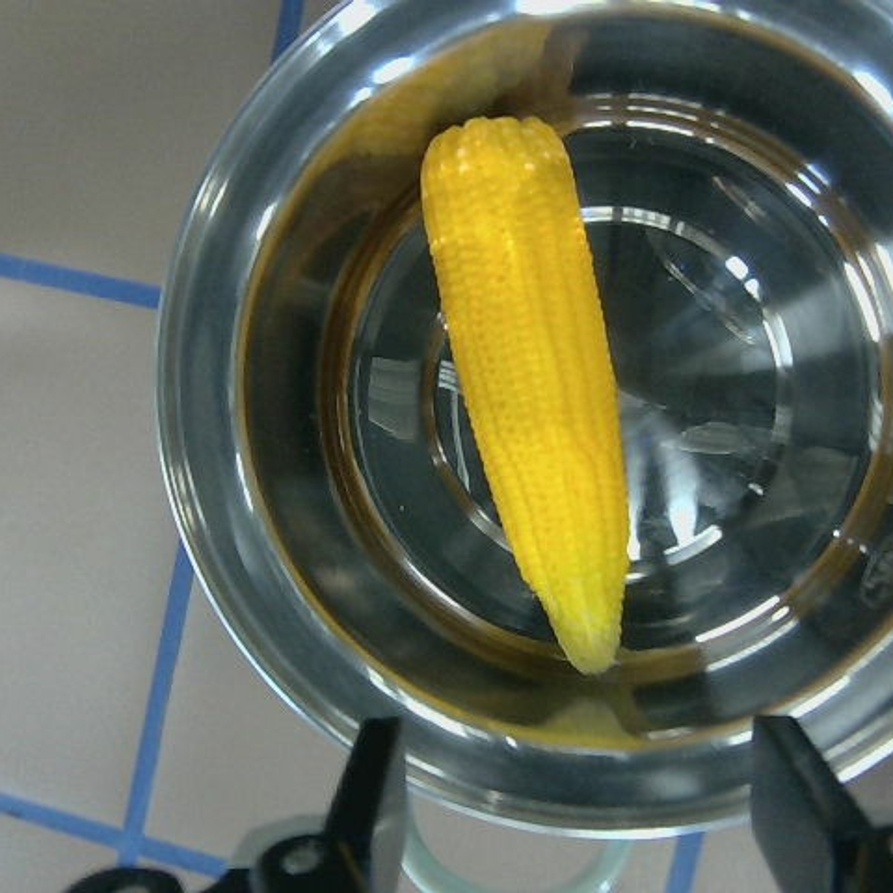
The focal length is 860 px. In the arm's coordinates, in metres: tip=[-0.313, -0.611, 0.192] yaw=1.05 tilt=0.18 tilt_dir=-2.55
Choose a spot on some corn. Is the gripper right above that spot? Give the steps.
Corn: pixel (521, 306)
Spot straight below the gripper: (604, 630)
Gap right in the picture: about -0.023 m
Gap up in the picture: about 0.099 m
Picture right, in the arm's axes = (cos(yaw), sin(yaw)) = (cos(1.05), sin(1.05)) = (0.498, 0.867)
Picture up, in the arm's axes = (-sin(yaw), cos(yaw)) = (-0.867, 0.498)
Move = gap right * picture right + gap up * picture up = -0.023 * (0.498, 0.867) + 0.099 * (-0.867, 0.498) = (-0.097, 0.029) m
Target = tip + move = (-0.313, -0.611) + (-0.097, 0.029) = (-0.410, -0.582) m
Distance to move = sqrt((-0.097)^2 + 0.029^2) = 0.101 m
Lined up (within 0.02 m)? 0.101 >= 0.02, so no
